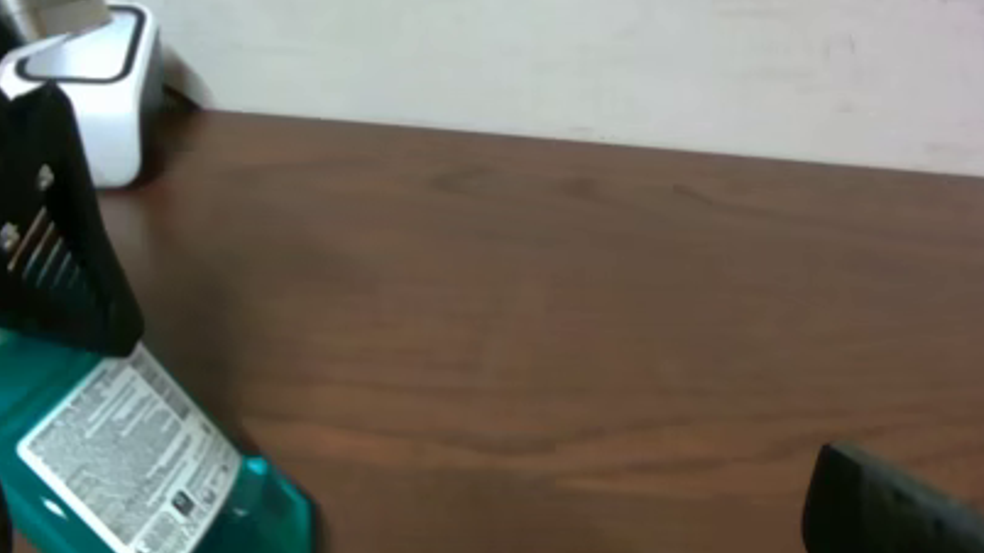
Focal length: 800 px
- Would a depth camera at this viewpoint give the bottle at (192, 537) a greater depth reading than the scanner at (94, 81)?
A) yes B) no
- B)
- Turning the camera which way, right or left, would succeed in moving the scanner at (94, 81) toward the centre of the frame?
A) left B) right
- A)
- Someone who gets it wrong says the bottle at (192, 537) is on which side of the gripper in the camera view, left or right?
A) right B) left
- A)
